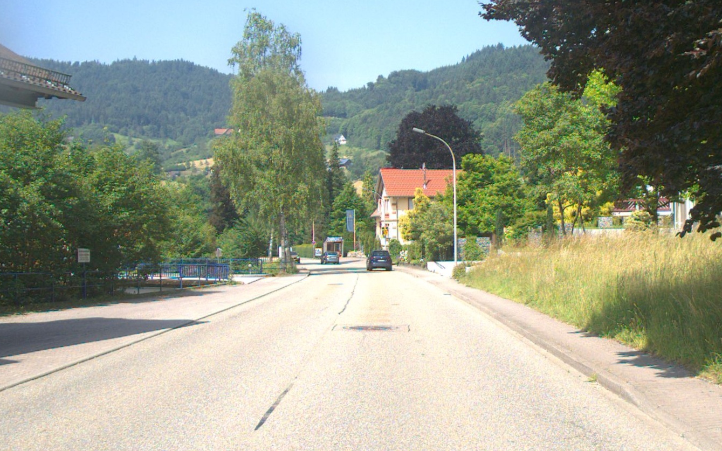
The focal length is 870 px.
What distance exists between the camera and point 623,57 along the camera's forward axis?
28.0 ft

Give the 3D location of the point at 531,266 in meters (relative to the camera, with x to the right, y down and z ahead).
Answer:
(5.15, 1.19, 25.94)

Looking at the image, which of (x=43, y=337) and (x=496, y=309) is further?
(x=496, y=309)

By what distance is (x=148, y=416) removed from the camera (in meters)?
8.43

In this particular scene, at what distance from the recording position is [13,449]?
287 inches

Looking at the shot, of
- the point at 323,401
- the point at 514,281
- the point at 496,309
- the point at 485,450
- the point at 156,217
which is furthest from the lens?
the point at 156,217

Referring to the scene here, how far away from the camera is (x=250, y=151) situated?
2389 inches

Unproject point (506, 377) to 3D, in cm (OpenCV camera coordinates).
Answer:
(174, 175, 1036)

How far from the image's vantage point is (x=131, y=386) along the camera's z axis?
1048 cm

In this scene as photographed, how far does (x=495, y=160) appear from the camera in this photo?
75976mm

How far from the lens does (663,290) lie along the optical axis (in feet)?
46.1

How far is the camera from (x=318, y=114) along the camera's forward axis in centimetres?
7167

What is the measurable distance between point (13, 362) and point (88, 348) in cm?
177

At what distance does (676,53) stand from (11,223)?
25.3 m

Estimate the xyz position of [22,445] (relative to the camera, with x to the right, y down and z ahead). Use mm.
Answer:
(-2804, 1743, 7437)

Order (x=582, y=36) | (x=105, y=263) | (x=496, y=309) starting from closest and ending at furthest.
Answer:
(x=582, y=36), (x=496, y=309), (x=105, y=263)

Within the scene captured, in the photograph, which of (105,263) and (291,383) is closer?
(291,383)

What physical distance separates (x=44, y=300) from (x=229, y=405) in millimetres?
23950

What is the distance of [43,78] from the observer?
17.3 m

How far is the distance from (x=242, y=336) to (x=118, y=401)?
6.76 metres

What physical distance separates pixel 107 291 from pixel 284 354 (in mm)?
24238

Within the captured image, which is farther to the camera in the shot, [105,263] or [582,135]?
[582,135]

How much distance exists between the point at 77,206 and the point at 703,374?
81.9ft
